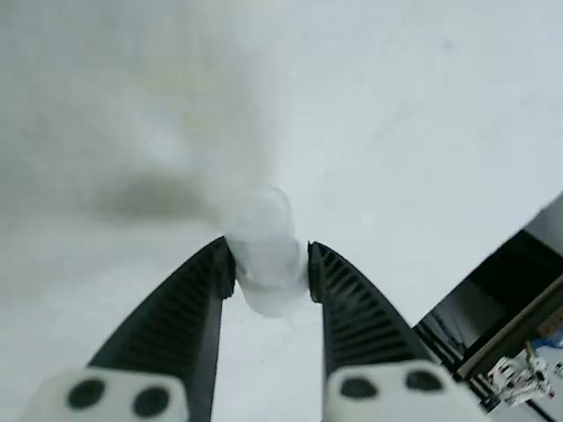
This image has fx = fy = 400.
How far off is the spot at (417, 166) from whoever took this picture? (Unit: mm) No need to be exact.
~184 mm
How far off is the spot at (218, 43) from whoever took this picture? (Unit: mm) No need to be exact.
~98 mm
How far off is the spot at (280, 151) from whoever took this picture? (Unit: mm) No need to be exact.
~132 mm
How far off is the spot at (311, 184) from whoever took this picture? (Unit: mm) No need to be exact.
~151 mm
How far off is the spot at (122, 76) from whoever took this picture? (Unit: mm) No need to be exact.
~92 mm
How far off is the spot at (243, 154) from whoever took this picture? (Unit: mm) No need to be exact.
~124 mm
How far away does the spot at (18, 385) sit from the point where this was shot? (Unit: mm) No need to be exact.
~145 mm
